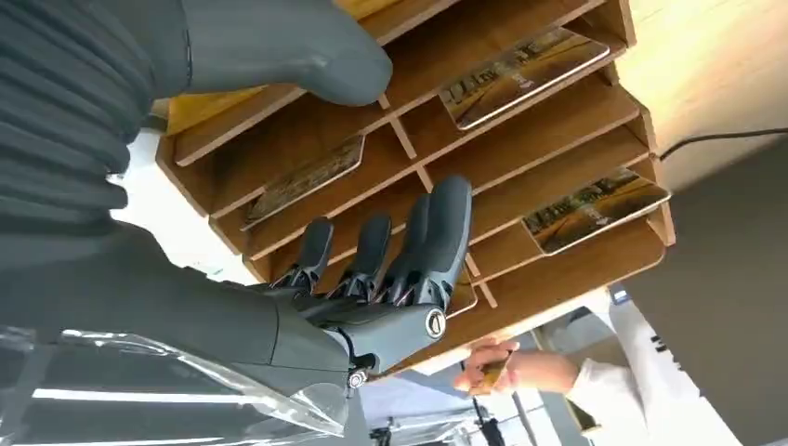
Q1. What is the camera-relative position of the card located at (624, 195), in inches, with the axes x right, y down, z forward?
A1. (4.0, -0.5, 7.0)

